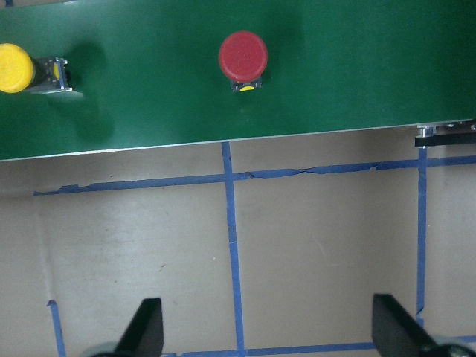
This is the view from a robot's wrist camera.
the red button located at [243, 52] how wide
[1] 2.7 cm
[2] 4.2 cm
[3] 1.8 cm
2
How far away from the viewer does the red button located at [243, 52] sit?
[1] 29.6 cm
[2] 14.4 cm
[3] 3.4 cm
[4] 7.0 cm
1
